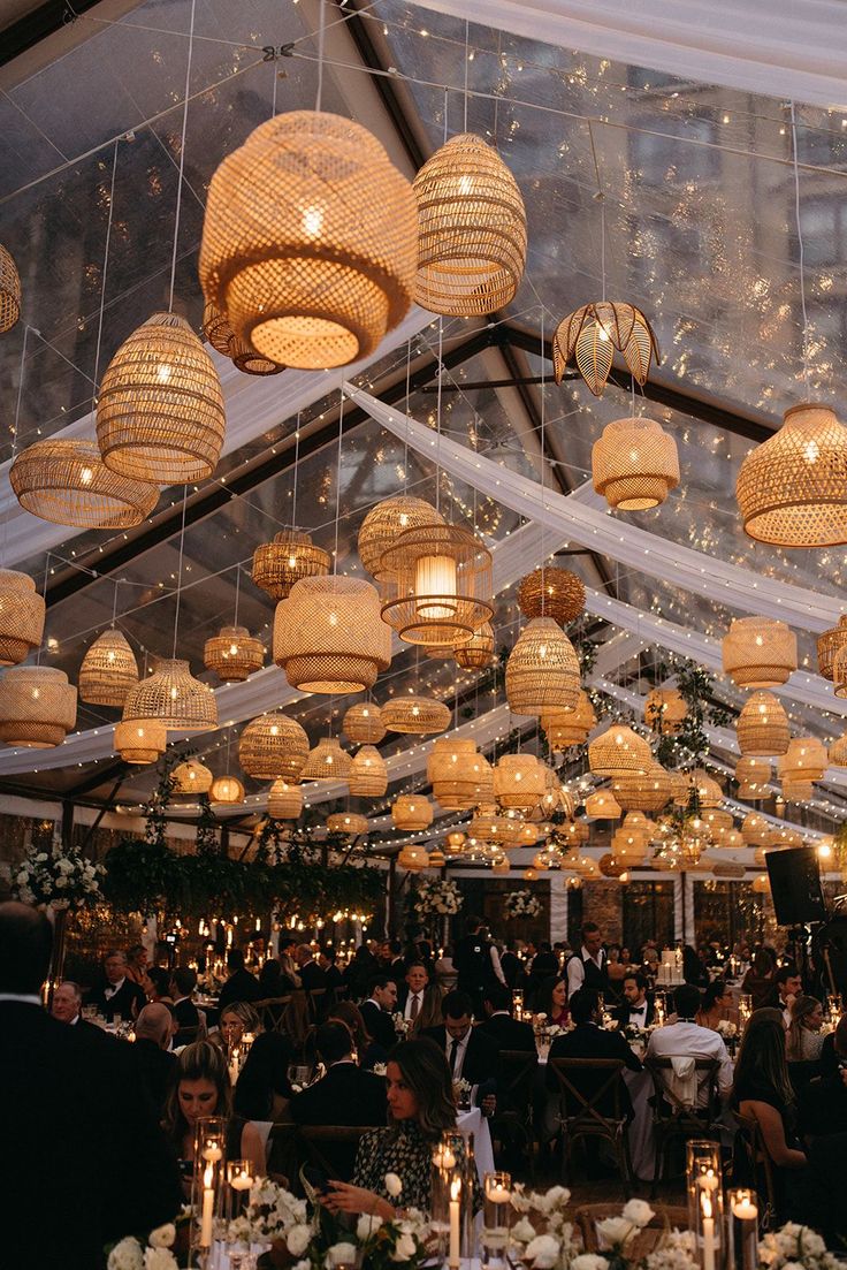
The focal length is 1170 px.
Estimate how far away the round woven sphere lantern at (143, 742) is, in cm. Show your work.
Edge pixels: (113, 742), (166, 742)
Actual size ≈ 39.4 cm
Apparent size = 166 − 113 = 53 px
Distance = focal length × actual size / apparent size = 1170 × 39.4 / 53 = 869.8 cm
